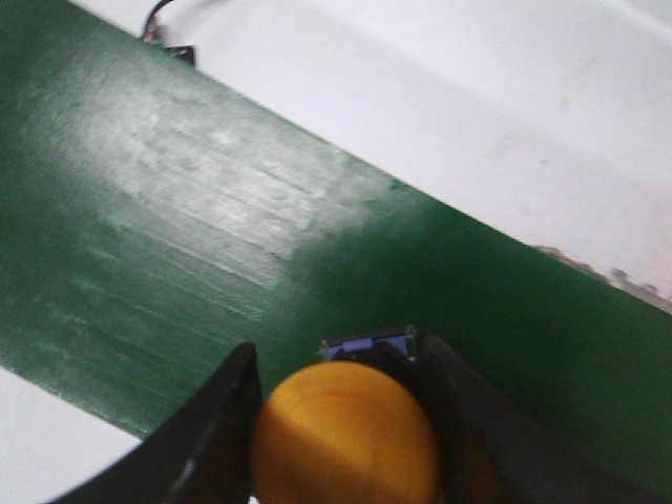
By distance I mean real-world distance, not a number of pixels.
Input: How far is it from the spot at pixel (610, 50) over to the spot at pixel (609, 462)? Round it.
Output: 22 centimeters
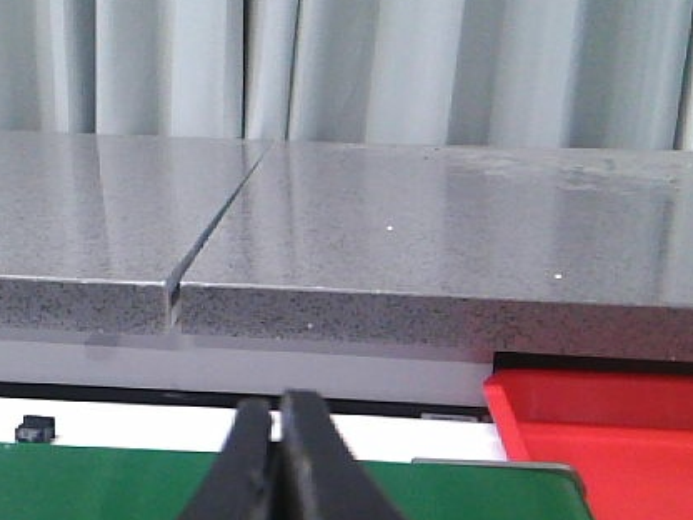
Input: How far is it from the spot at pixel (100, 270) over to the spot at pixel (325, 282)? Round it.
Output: 16 centimeters
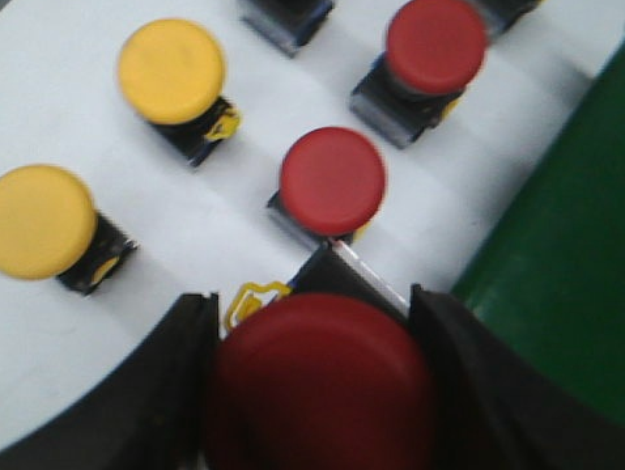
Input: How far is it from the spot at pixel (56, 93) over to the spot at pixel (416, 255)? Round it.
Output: 18 centimeters
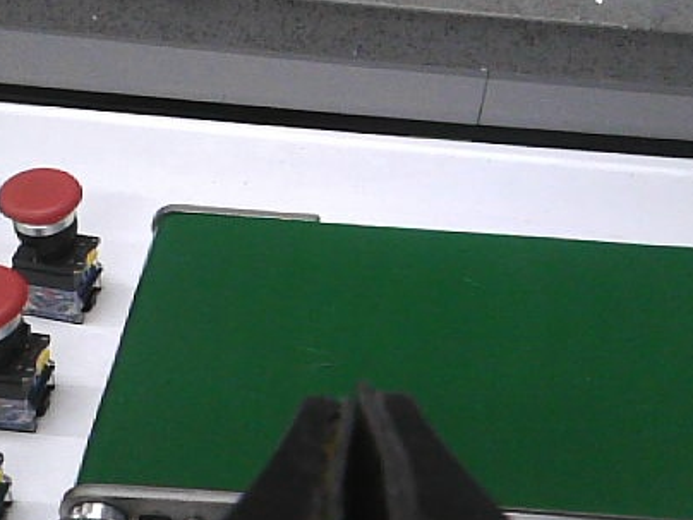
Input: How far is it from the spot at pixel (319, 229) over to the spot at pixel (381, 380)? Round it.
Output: 9 centimeters
